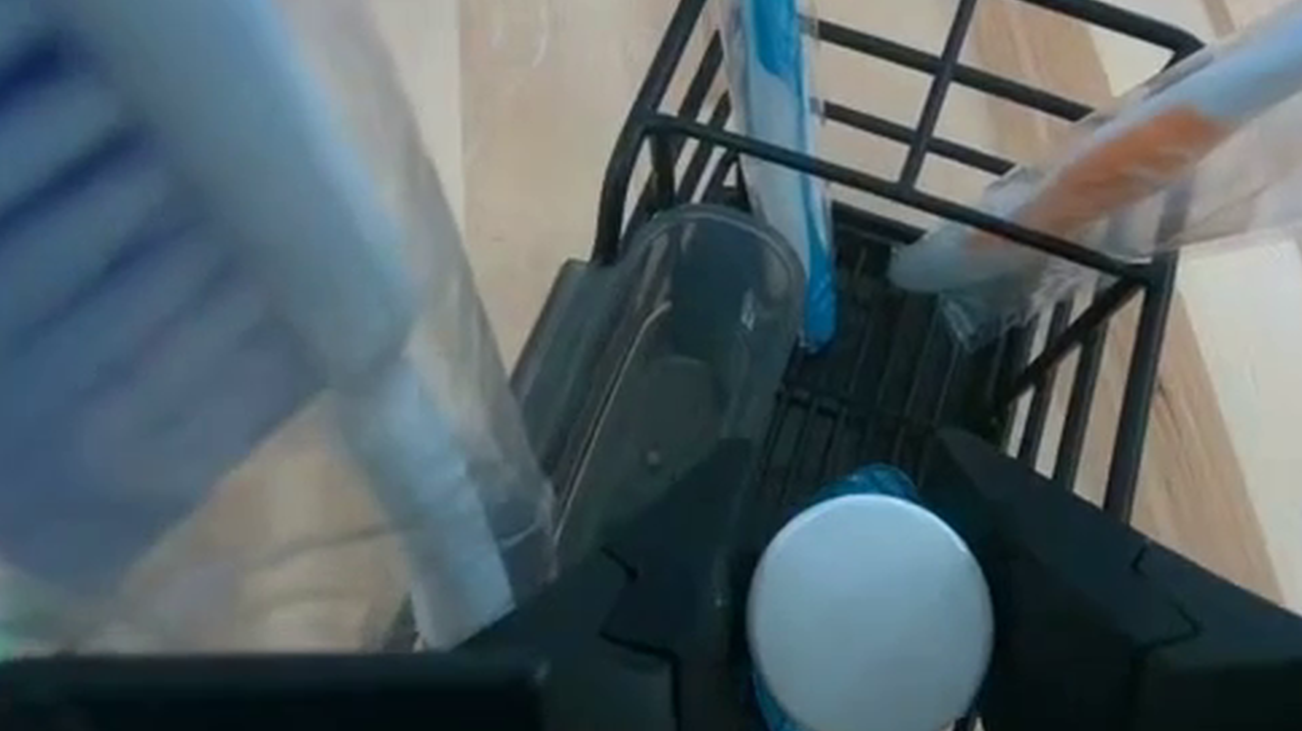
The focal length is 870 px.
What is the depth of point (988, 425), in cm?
19.2
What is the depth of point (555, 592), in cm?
6.5
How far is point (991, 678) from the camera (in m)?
0.08
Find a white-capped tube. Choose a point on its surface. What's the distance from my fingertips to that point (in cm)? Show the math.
Where the fingertips would meet: pixel (853, 458), depth ≈ 11.0 cm
White-capped tube: pixel (867, 616), depth ≈ 7.8 cm
Ahead = object depth - fingertip depth = 7.8 - 11.0 = -3.2 cm
Right of the fingertips ≈ -0.2 cm
Down from the fingertips ≈ 0.9 cm
Straight-line distance = sqrt(ahead^2 + right^2 + down^2) = sqrt((-3.2)^2 + (-0.2)^2 + 0.9^2) = 3.3 cm
